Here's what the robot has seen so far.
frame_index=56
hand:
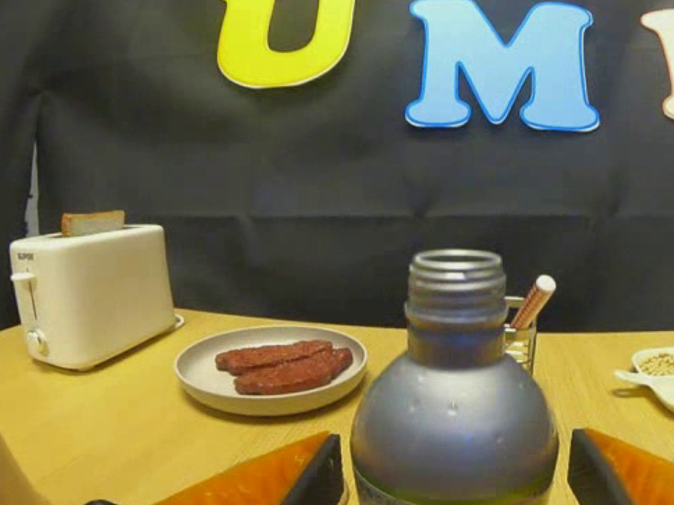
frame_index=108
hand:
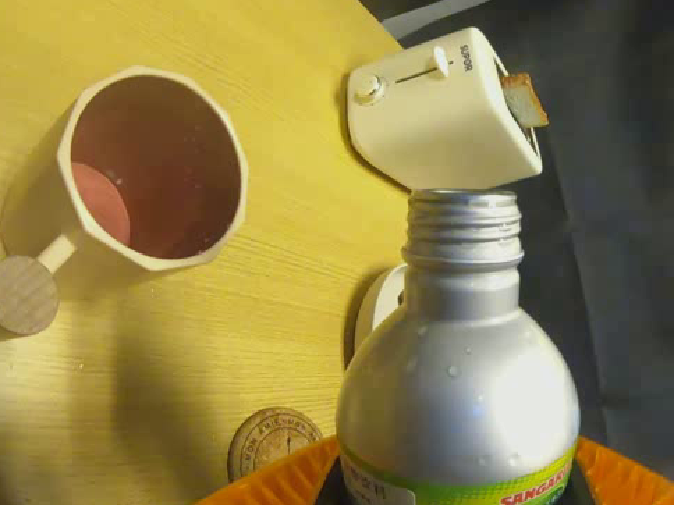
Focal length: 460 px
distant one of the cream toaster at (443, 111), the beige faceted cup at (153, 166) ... the cream toaster
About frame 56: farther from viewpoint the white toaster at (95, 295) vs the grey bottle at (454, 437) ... the white toaster
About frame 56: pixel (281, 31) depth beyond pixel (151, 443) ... 41.4 centimeters
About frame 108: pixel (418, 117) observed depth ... 40.0 centimeters
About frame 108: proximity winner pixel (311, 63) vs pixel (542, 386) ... pixel (542, 386)
